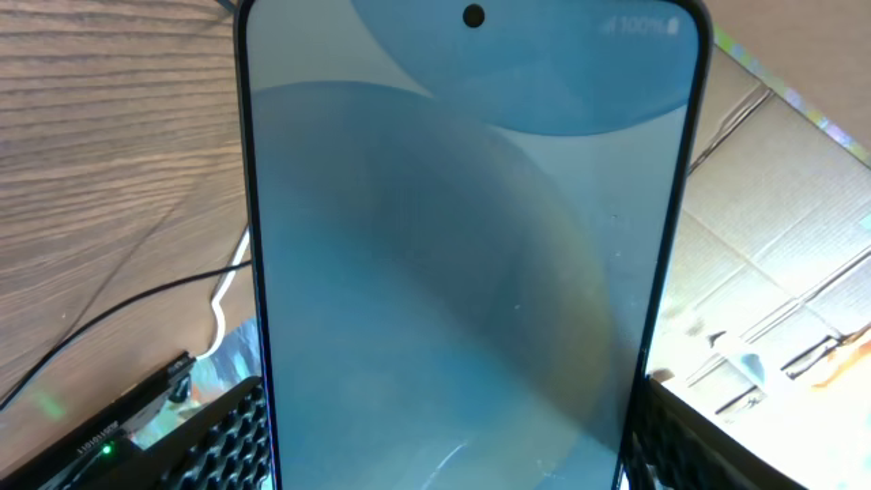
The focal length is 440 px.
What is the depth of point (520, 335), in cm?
8.5
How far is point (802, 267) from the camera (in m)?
0.761
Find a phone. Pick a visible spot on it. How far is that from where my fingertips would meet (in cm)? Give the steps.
Where the fingertips would meet: at (432, 402), depth ~ 9.5 cm
Phone: at (467, 129), depth ~ 7.4 cm
Forward = object depth - fingertip depth = 7.4 - 9.5 = -2.1 cm
Right of the fingertips ~ 0.6 cm
Down from the fingertips ~ -5.3 cm
Distance = sqrt(forward**2 + right**2 + down**2) = sqrt((-2.1)**2 + 0.6**2 + (-5.3)**2) = 5.7 cm
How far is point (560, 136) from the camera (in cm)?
7.4
